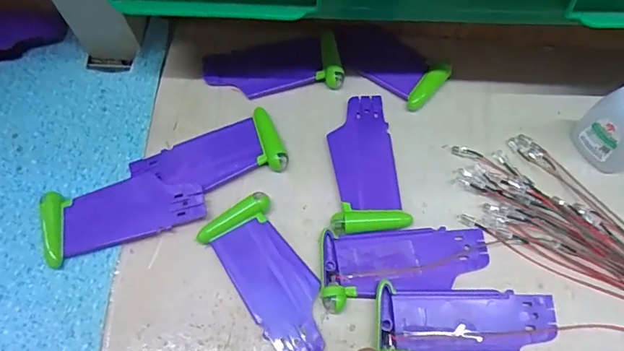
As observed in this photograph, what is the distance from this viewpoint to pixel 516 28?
30.9 cm

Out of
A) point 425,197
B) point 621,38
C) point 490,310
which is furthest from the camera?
point 621,38

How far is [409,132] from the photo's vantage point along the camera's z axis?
284mm

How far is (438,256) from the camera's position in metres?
0.247

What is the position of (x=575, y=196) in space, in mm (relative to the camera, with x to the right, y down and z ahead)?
(150, 12, 260)

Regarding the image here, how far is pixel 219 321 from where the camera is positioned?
0.240 metres

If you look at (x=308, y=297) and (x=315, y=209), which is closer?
(x=308, y=297)

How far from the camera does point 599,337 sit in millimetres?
227

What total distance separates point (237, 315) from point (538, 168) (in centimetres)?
19.3

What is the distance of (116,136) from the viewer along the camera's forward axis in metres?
0.289

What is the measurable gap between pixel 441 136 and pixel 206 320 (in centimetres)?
17.4

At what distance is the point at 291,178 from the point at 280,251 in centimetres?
4.8

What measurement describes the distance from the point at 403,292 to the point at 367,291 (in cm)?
1.8

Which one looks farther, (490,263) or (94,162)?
(94,162)

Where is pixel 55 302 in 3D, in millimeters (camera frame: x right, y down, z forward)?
(-138, 68, 245)

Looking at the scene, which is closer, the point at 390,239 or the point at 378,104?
the point at 390,239

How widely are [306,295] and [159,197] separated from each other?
102 millimetres

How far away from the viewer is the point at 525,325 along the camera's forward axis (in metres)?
0.229

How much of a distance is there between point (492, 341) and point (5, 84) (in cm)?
34.1

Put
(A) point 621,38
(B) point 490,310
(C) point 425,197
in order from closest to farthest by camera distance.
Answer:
(B) point 490,310 < (C) point 425,197 < (A) point 621,38

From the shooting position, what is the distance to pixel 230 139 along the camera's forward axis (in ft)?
0.916

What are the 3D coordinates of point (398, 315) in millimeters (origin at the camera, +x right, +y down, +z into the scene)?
(43, 70, 229)

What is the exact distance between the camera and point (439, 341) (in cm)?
22.6
